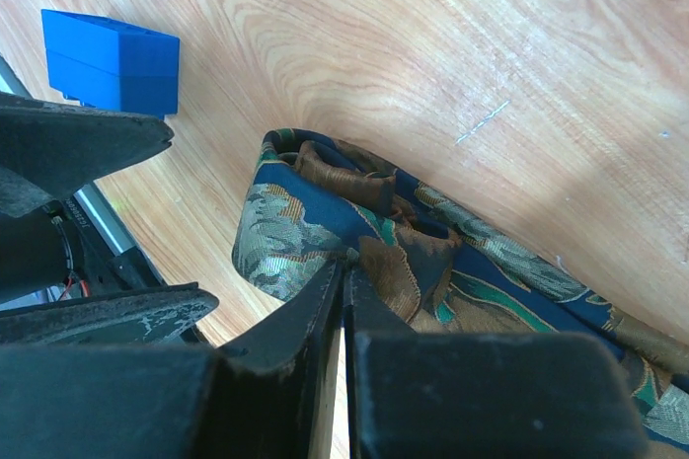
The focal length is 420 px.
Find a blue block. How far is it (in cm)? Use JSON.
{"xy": [107, 91], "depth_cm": 19.9}
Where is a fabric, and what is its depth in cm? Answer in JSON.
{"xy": [337, 206], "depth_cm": 13.3}
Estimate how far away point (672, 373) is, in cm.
12.8
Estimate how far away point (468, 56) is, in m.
0.143
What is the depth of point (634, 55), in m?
0.119
